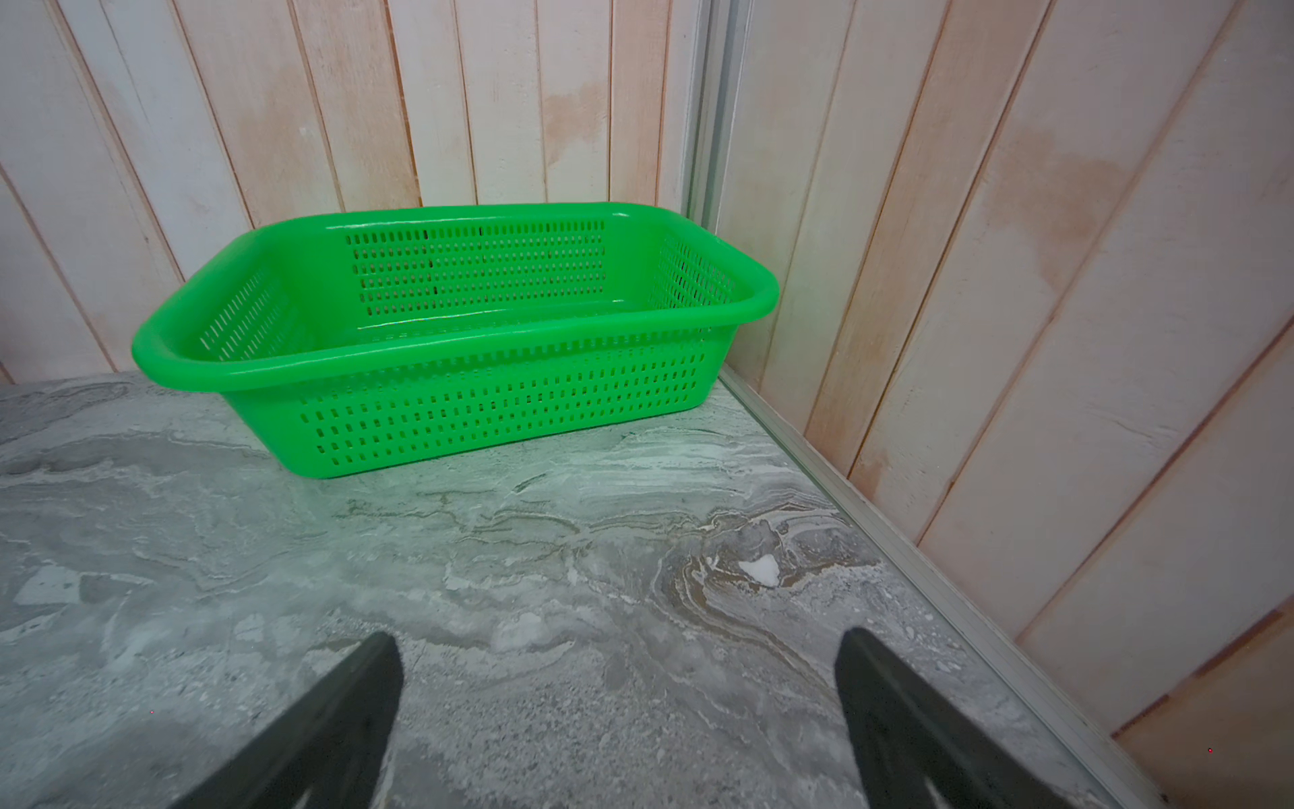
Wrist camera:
From one end to the other, the green basket is roughly three hundred fifty-two millimetres.
From the viewpoint of this photo, the green basket is four hundred ninety-one millimetres away.
